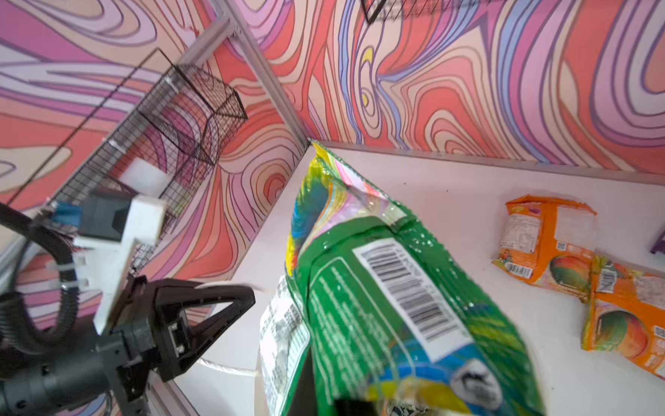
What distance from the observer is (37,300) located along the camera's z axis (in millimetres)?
443

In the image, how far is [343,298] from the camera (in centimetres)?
7.2

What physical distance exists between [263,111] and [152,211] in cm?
62.1

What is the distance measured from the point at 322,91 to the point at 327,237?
667 mm

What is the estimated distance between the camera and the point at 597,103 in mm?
416

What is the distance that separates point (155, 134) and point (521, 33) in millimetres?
676

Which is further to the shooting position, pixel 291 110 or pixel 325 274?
pixel 291 110

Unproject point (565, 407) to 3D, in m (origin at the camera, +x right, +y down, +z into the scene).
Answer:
(0.312, 0.249, 0.339)

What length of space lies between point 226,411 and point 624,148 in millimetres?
870

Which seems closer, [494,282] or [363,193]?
[363,193]

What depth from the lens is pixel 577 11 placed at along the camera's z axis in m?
0.350

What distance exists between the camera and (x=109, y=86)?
449mm

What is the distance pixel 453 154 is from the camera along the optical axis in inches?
24.47

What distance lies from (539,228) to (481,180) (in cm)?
15.6

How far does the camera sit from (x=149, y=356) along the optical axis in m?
0.194

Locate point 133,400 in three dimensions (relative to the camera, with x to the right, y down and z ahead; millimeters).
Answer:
(-135, 123, 166)

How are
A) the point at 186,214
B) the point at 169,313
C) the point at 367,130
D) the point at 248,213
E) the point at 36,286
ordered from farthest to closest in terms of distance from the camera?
the point at 248,213, the point at 367,130, the point at 186,214, the point at 36,286, the point at 169,313

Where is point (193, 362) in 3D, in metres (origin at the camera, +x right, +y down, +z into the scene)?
(-0.117, 0.121, 0.206)

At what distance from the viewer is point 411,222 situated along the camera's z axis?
9.2cm

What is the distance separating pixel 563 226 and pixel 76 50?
836 mm

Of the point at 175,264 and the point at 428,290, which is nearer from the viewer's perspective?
the point at 428,290

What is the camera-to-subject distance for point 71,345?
6.79 inches

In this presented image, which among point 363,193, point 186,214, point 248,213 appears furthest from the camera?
point 248,213
